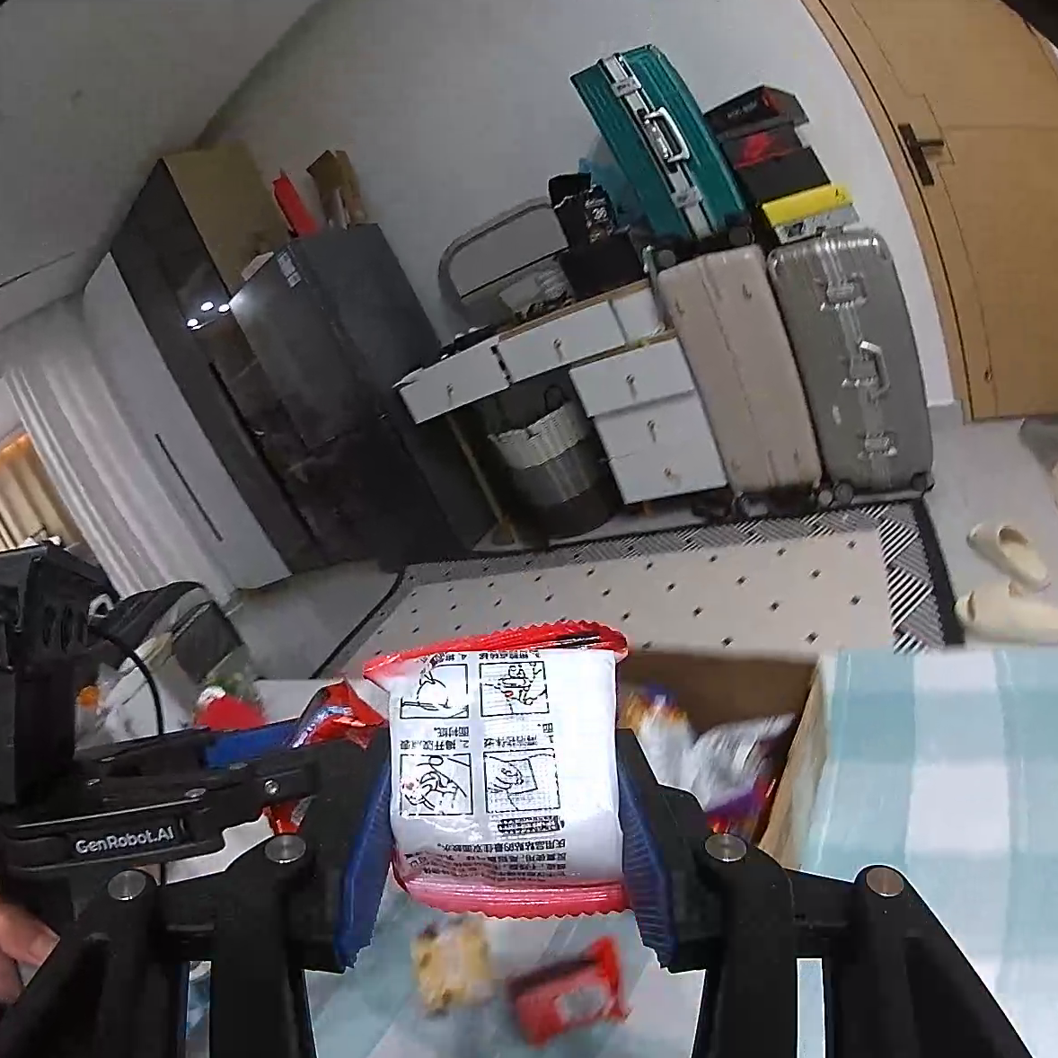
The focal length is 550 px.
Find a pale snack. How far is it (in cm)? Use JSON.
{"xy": [451, 963], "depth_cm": 35.1}
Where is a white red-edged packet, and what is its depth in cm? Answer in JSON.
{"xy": [505, 770], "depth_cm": 10.0}
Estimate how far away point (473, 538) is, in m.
2.439
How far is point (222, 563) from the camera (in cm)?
358.5
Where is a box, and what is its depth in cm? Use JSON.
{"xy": [720, 689], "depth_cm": 40.9}
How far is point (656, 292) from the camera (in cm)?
142.8
